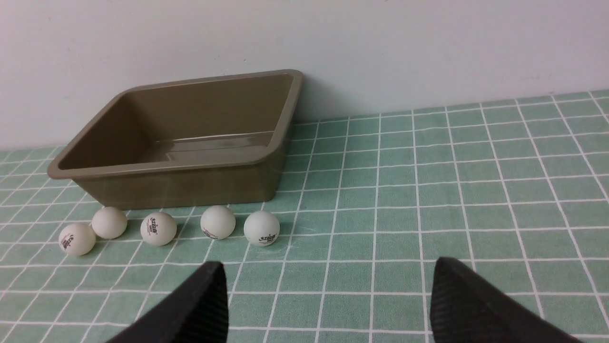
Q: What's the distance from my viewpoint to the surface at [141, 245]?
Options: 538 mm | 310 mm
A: 538 mm
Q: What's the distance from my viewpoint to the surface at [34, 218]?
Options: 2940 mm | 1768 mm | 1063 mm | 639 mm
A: 639 mm
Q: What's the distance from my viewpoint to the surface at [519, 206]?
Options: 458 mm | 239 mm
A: 458 mm
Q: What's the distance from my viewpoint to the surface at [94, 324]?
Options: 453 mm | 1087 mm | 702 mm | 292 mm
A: 453 mm
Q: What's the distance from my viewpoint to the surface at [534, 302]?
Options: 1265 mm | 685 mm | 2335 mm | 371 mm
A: 371 mm
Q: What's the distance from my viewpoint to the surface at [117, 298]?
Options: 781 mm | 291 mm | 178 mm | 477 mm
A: 477 mm
